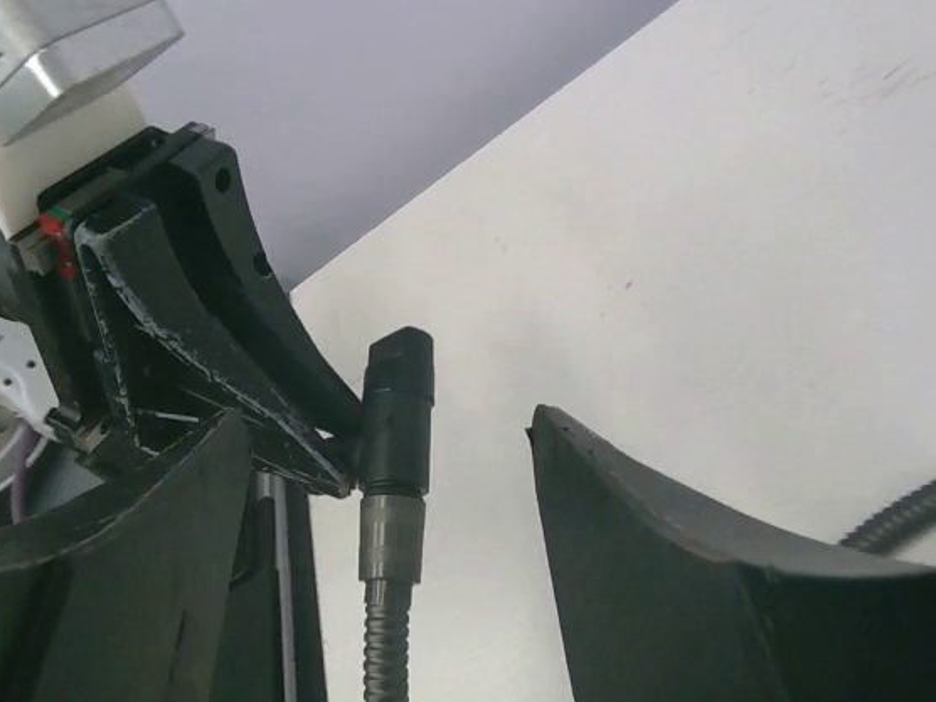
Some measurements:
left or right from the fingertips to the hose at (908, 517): Right.
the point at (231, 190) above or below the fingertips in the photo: Above.
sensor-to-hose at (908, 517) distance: 254 millimeters.
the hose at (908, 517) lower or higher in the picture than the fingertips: Lower.
